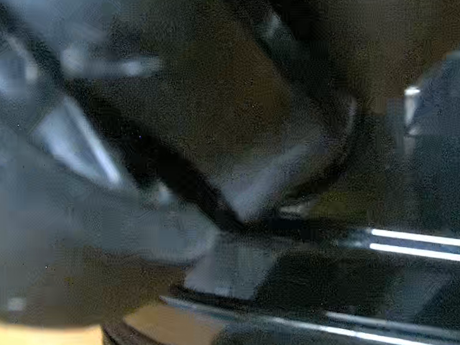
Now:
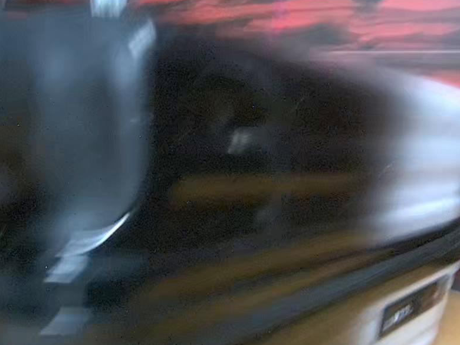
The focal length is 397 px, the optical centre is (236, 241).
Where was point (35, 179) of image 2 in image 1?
moved
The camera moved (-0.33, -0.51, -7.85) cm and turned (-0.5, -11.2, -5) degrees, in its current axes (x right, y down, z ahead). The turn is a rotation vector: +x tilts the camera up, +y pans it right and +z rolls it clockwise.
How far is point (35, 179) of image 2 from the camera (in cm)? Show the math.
Same point in image 1: it moved, so can't triangulate
Estimated depth ≈ 12.8 cm
